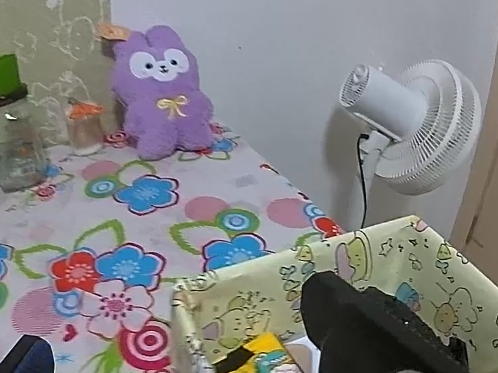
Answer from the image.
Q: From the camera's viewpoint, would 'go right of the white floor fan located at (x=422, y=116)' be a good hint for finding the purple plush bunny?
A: no
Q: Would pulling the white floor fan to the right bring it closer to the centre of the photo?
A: no
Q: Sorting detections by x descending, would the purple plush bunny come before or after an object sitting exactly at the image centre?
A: after
